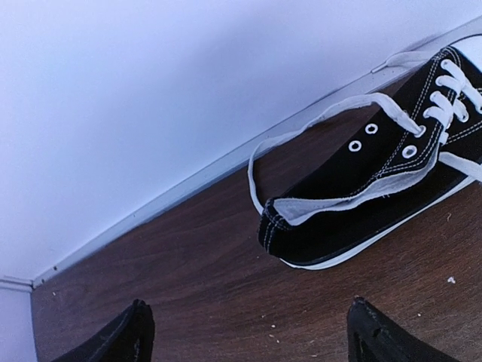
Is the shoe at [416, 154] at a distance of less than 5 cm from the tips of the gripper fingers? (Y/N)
N
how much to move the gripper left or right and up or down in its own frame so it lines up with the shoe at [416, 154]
right 9.8 cm, up 5.0 cm
